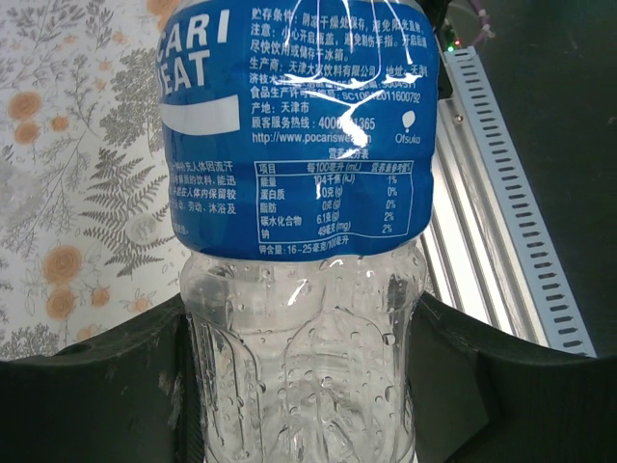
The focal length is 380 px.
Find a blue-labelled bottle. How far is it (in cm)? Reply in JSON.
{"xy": [299, 103], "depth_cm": 6.3}
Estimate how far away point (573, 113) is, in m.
0.438
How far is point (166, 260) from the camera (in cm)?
38.7
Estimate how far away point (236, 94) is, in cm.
6.4
